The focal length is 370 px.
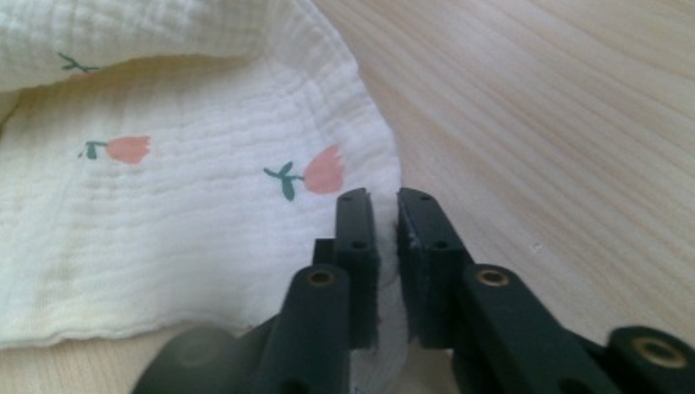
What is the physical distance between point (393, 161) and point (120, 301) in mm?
81

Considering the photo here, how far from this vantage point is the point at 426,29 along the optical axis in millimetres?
157

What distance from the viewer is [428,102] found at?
0.451 ft

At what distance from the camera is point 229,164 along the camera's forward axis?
0.12 meters

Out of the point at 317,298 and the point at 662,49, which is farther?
the point at 662,49

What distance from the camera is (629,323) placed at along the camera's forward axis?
94 millimetres

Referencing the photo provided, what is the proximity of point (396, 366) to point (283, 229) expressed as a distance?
0.145 ft

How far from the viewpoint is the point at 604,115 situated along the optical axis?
12.6cm

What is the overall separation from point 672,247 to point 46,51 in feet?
0.72

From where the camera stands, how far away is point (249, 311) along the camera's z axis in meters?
0.09

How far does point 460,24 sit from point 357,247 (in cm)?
12.7

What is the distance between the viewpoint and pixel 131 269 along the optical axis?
99 mm

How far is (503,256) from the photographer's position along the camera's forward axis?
4.19 inches

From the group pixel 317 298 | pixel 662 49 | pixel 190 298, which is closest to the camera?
pixel 317 298

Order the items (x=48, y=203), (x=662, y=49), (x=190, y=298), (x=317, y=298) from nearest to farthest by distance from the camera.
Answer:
(x=317, y=298) → (x=190, y=298) → (x=48, y=203) → (x=662, y=49)

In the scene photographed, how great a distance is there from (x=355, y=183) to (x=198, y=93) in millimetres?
83

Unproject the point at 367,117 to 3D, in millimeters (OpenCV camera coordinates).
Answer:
(6, -24, 112)

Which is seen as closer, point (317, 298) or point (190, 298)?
point (317, 298)

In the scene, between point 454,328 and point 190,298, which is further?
point 190,298

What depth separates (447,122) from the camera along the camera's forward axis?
0.434 feet

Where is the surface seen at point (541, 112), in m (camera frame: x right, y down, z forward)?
(0.069, -0.030, 0.129)

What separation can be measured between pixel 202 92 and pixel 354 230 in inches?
3.99

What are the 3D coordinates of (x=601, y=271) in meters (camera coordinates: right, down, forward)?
(0.071, 0.021, 0.101)
